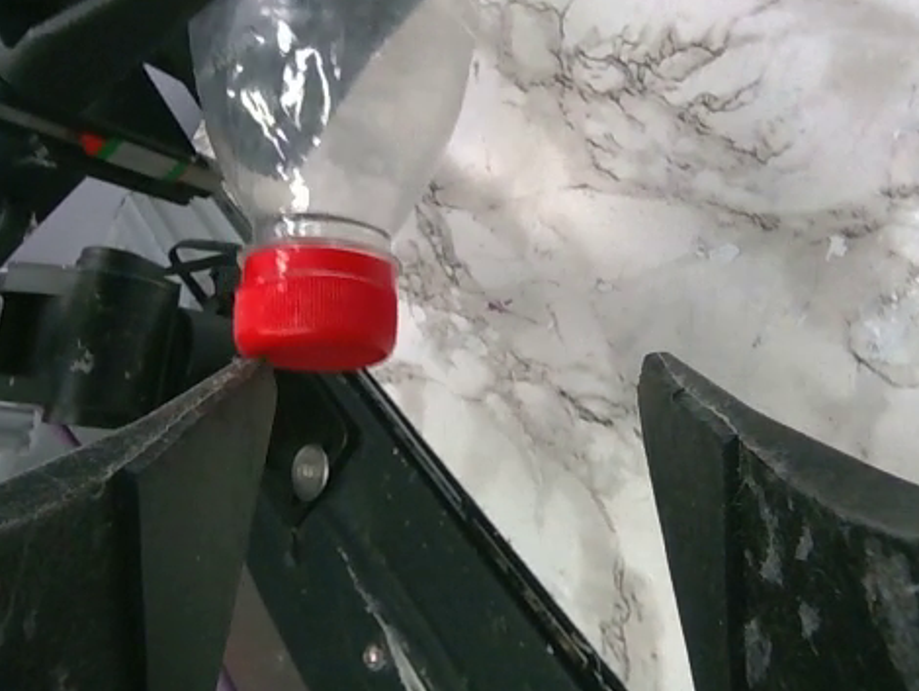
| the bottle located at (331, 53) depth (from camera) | 150 mm |
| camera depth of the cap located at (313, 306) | 141 mm |
